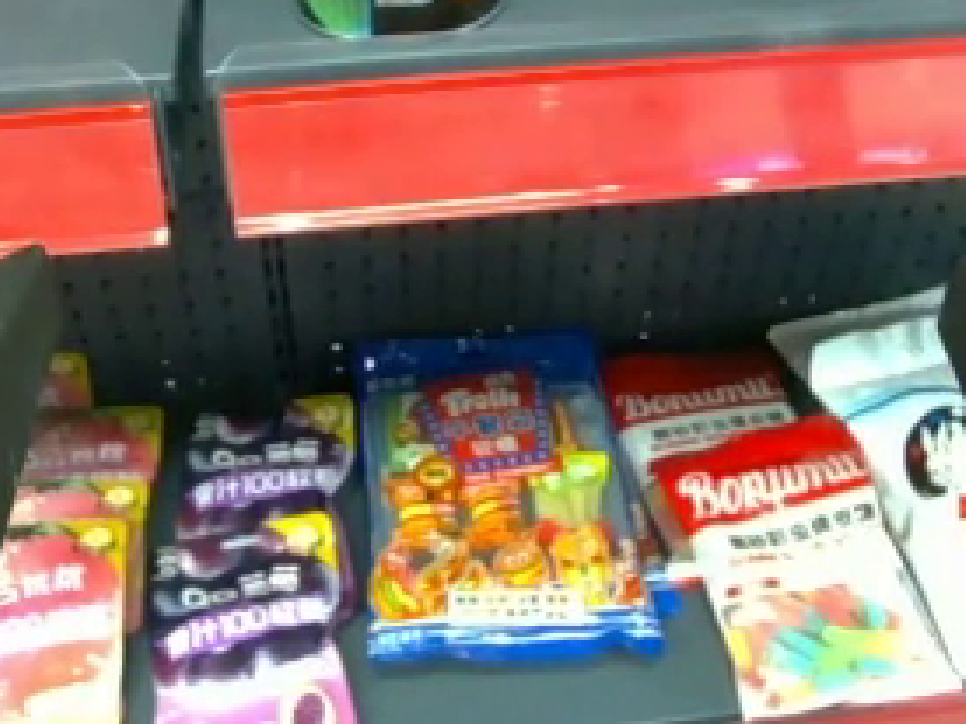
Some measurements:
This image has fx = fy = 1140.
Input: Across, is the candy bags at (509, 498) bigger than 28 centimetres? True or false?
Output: False
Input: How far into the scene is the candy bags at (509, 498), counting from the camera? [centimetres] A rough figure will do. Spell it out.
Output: Sixty-eight centimetres
